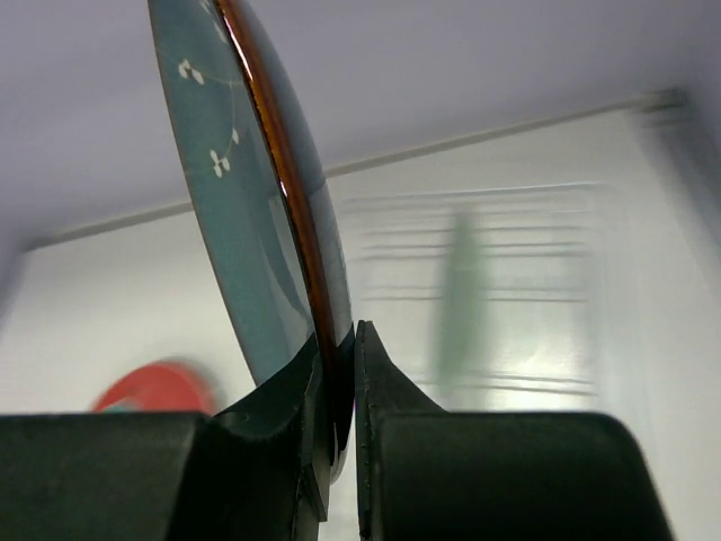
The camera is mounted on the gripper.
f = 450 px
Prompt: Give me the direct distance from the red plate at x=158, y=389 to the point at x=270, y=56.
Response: About 57.9 centimeters.

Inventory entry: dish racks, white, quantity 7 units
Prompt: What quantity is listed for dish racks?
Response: 7 units

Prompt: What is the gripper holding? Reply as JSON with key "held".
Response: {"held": "blue-grey dish with a brown rim"}

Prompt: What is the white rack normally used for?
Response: Holding or drying dishes

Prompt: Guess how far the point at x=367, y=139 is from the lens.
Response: About 71.3 centimeters.

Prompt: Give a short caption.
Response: Gripper holding a dish above a white surface

